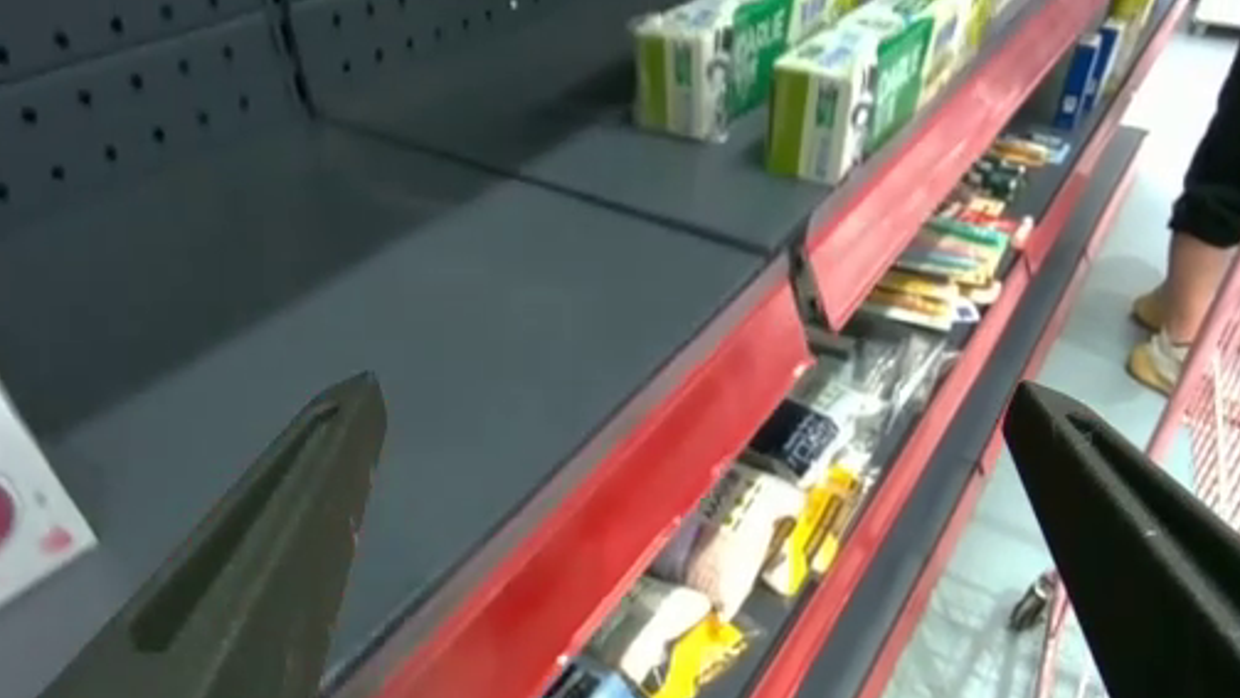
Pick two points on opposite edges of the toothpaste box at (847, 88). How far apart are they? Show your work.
True size ≈ 5.7 cm
Edge pixels: (808, 42), (886, 134)
Apparent size = sqrt((886 - 808)^2 + (134 - 42)^2) = 121 px
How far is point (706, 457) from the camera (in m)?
0.285
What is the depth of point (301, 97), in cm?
46.0
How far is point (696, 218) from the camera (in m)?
0.347
